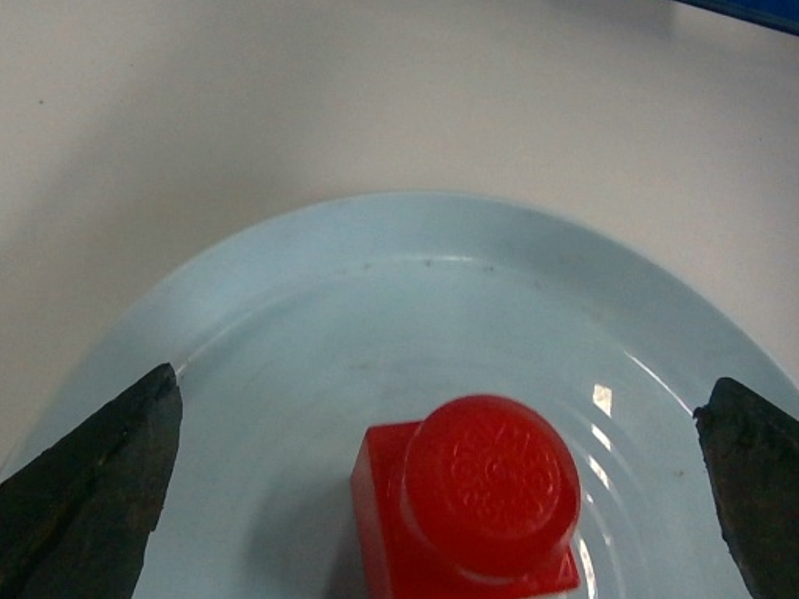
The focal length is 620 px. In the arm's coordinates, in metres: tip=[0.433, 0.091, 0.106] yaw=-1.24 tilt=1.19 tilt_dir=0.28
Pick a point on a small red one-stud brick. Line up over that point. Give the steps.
Small red one-stud brick: pixel (470, 517)
Going straight down, the gripper lands at: (439, 387)
Offset right in the image: about 0.004 m
Offset up in the image: about -0.020 m
Image right, in the arm's axes = (cos(yaw), sin(yaw)) = (cos(-1.24), sin(-1.24)) = (0.325, -0.946)
Image up, in the arm's axes = (-sin(yaw), cos(yaw)) = (0.946, 0.325)
Move = offset right * image right + offset up * image up = 0.004 * (0.325, -0.946) + (-0.020) * (0.946, 0.325) = (-0.018, -0.010) m
Goal = tip + move = (0.433, 0.091) + (-0.018, -0.010) = (0.415, 0.081) m
Distance to move = sqrt((-0.018)^2 + (-0.010)^2) = 0.021 m
Lined up to begin with (within 0.02 m)? 0.021 >= 0.02, so no
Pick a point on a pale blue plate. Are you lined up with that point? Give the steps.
Pale blue plate: pixel (344, 314)
Going straight down, the gripper lands at: (439, 387)
Offset right in the image: about -0.014 m
Offset up in the image: about 0.043 m
Image right, in the arm's axes = (cos(yaw), sin(yaw)) = (cos(-1.24), sin(-1.24)) = (0.325, -0.946)
Image up, in the arm's axes = (-sin(yaw), cos(yaw)) = (0.946, 0.325)
Move = offset right * image right + offset up * image up = -0.014 * (0.325, -0.946) + 0.043 * (0.946, 0.325) = (0.036, 0.027) m
Goal = tip + move = (0.433, 0.091) + (0.036, 0.027) = (0.469, 0.118) m
Distance to move = sqrt(0.036^2 + 0.027^2) = 0.045 m
Lined up (within 0.02 m)? 0.045 >= 0.02, so no
